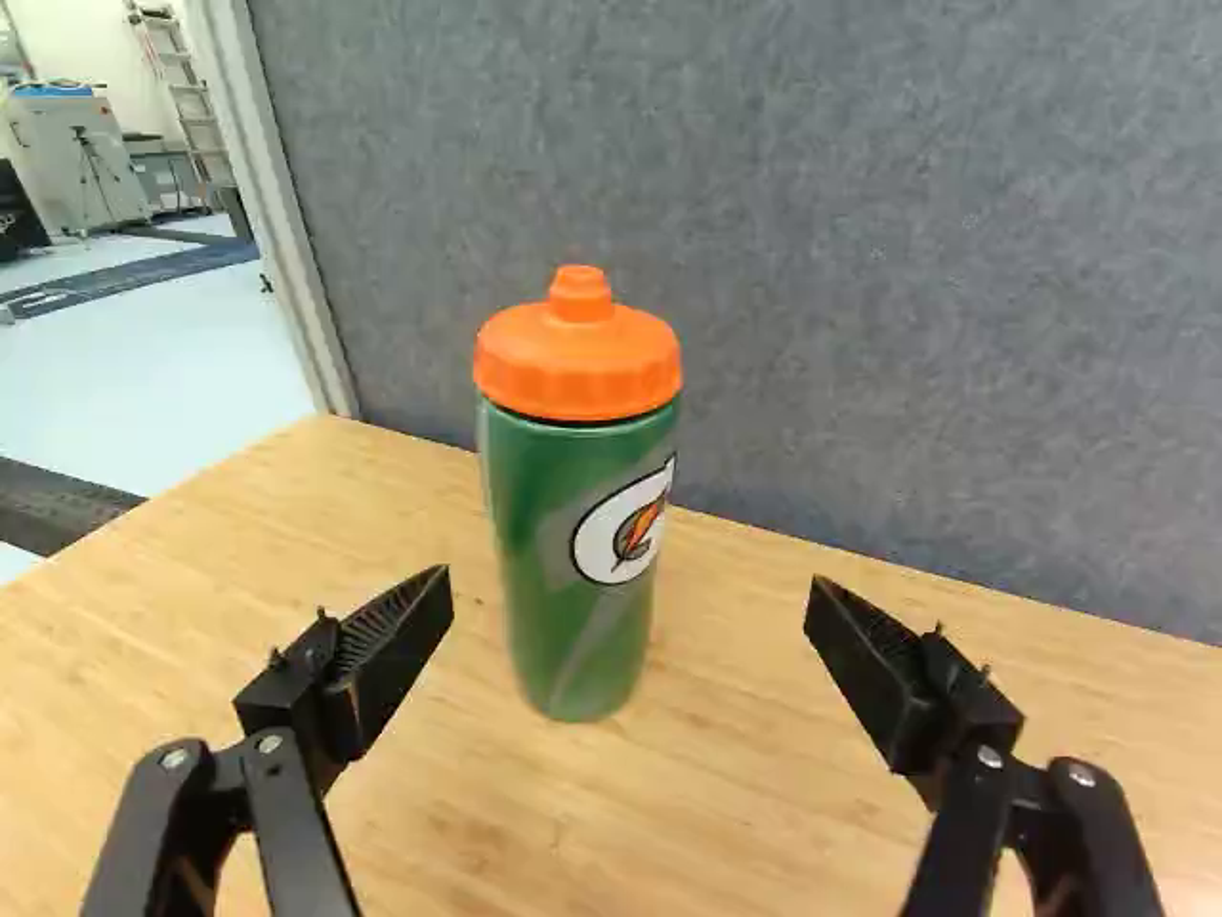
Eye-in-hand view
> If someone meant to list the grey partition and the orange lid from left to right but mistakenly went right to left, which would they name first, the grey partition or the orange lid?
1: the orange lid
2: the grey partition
2
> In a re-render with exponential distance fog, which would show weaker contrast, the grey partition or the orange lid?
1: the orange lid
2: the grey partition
2
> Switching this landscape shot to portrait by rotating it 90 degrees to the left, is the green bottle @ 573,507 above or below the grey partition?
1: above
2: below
2
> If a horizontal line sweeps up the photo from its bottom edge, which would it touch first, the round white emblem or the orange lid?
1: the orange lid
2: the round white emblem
2
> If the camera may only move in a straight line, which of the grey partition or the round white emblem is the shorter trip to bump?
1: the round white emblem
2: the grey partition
1
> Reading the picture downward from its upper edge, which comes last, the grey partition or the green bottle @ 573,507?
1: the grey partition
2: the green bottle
2
